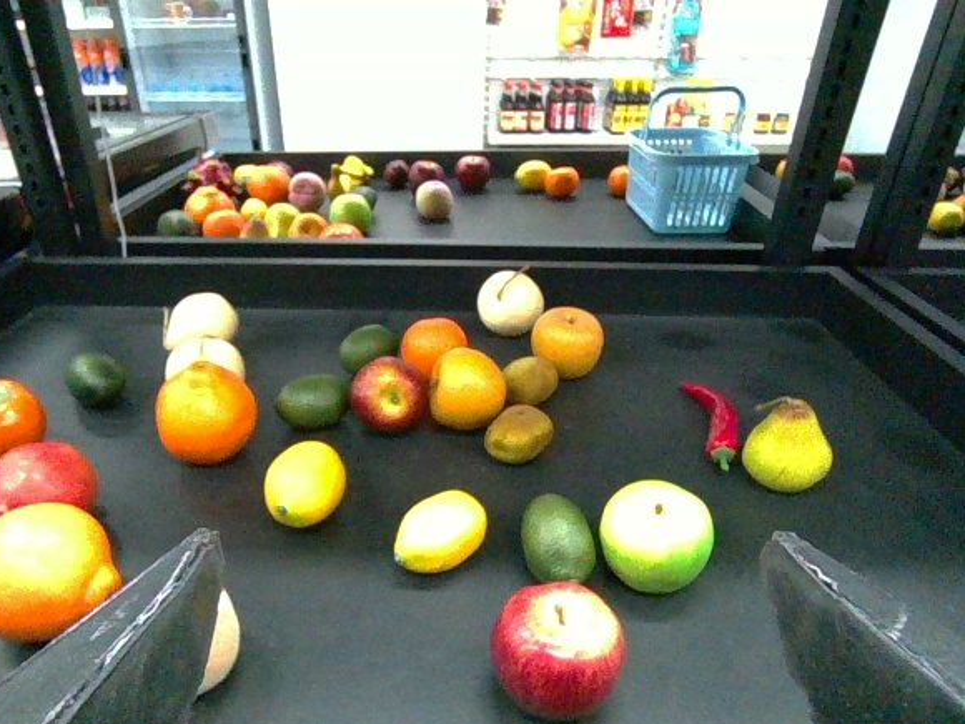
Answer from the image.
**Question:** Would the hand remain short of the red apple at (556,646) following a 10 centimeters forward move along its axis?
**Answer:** yes

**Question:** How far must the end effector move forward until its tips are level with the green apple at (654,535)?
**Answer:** The green apple at (654,535): 31.4 centimeters.

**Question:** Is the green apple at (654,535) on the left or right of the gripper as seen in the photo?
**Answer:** Right, no doubt.

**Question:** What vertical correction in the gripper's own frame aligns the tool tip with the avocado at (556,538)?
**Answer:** For the arm to point straight at the avocado at (556,538), its up/down shift in the gripper's frame is 28.3 centimeters down.

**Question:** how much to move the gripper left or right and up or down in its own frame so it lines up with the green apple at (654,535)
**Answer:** You'd move 16.1 centimeters to the right and 26.8 centimeters down.

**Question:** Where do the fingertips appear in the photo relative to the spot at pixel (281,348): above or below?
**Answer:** In the photo, the fingertips are below the spot at pixel (281,348).

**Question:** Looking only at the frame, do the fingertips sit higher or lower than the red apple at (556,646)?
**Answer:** The fingertips are higher in the frame.

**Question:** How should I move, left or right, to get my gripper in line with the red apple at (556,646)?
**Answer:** Going by the photo, right.

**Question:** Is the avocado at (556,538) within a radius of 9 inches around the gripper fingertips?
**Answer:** no

